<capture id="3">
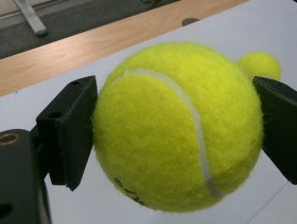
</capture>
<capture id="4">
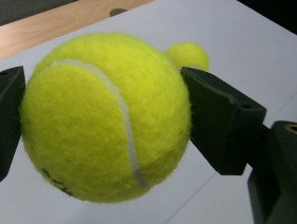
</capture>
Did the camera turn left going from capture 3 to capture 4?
no
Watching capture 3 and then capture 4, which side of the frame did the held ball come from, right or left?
right
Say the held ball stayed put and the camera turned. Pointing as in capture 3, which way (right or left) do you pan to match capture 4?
right
